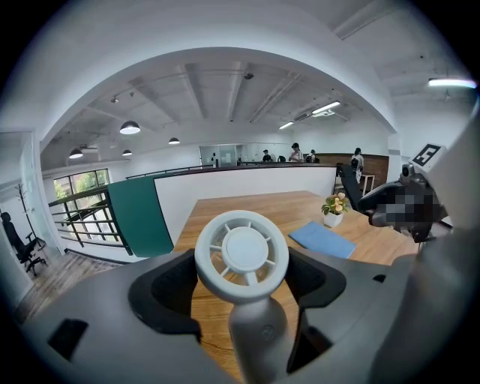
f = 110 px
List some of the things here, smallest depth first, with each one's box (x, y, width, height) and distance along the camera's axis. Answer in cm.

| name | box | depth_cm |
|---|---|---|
| blue folded cloth | [289, 221, 67, 38] | 37.0 |
| potted flower plant | [322, 193, 26, 34] | 39.8 |

